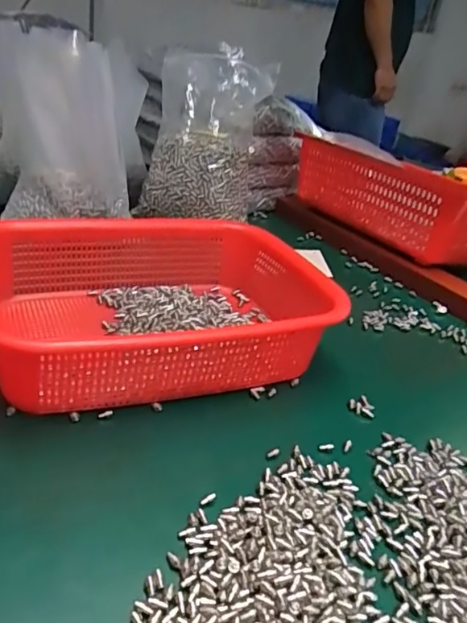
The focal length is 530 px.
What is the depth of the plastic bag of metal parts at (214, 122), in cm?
68.6
